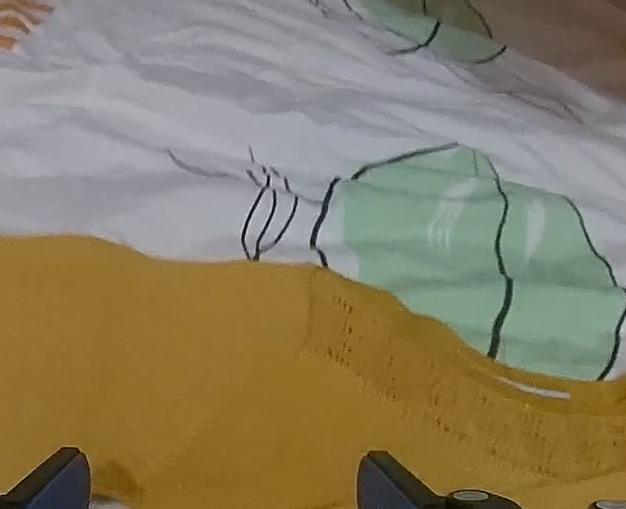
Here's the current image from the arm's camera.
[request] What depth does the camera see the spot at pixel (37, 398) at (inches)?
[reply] 9.1 inches
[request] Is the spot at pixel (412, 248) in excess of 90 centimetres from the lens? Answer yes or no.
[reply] no
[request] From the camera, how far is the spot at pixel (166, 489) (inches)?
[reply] 8.8 inches
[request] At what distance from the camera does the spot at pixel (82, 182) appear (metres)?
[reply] 0.349 metres
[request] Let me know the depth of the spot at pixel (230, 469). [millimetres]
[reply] 241 millimetres
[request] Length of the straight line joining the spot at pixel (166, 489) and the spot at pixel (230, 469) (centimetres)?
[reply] 2.8 centimetres
